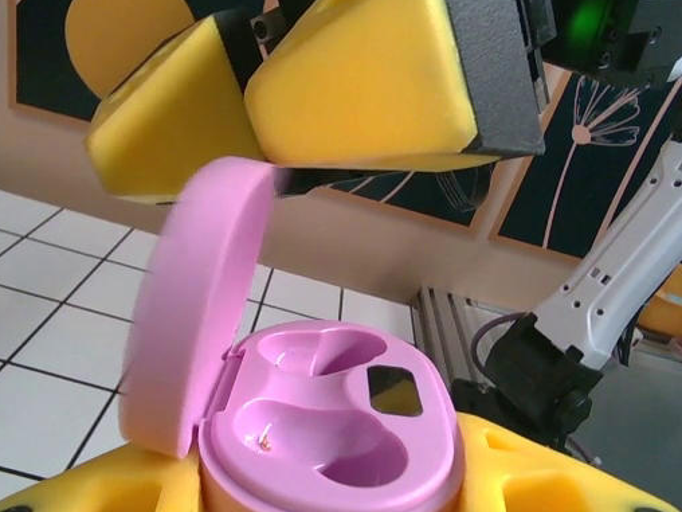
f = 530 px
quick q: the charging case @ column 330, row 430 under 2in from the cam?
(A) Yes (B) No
B
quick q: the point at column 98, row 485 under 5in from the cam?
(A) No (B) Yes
B
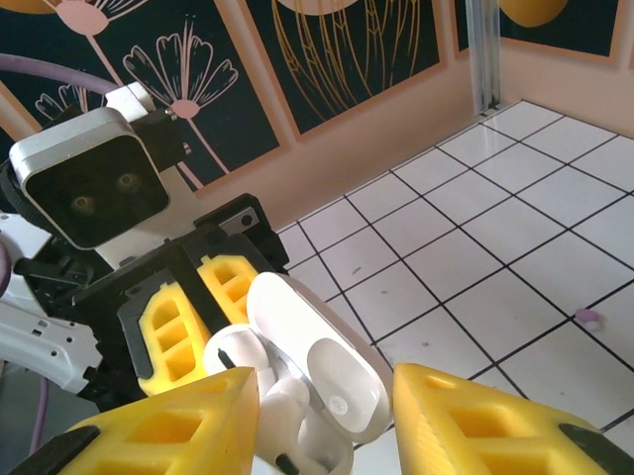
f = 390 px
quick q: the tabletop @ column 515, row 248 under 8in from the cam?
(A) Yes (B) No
B
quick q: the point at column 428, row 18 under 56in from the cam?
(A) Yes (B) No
A
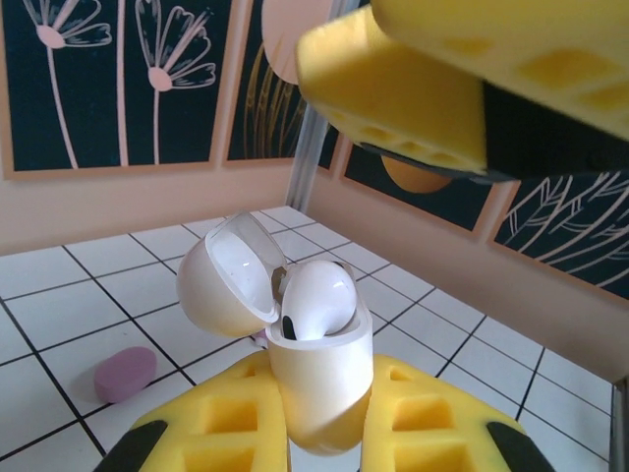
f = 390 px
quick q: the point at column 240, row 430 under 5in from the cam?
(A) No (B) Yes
B
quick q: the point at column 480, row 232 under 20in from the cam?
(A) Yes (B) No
B
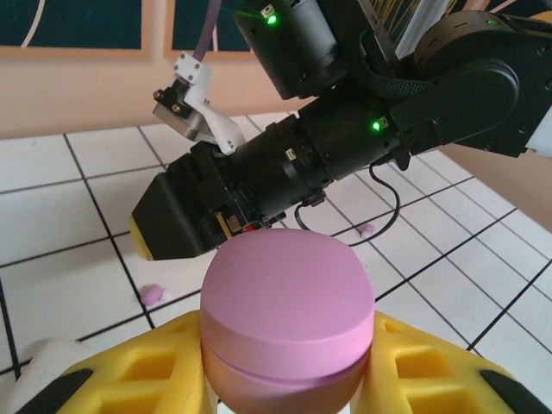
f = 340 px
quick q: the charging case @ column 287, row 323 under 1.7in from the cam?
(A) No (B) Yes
A
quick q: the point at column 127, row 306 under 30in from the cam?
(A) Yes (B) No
A
